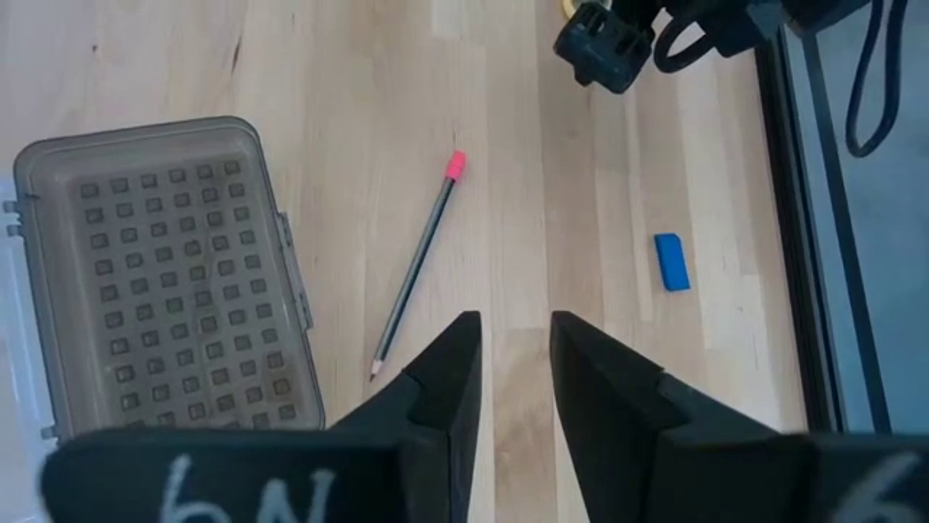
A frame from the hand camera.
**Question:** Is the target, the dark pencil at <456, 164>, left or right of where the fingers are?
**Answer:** Left.

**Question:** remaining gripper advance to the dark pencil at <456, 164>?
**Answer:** 10.6 in.

